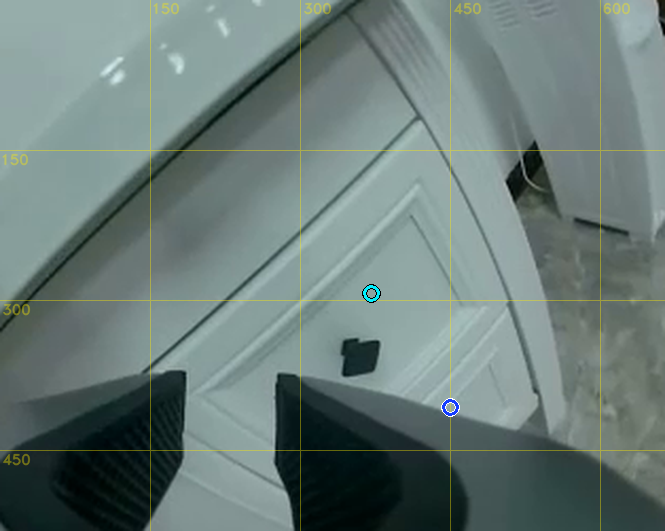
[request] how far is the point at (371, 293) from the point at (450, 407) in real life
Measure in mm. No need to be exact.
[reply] 203
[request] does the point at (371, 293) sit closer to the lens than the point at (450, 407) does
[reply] Yes.
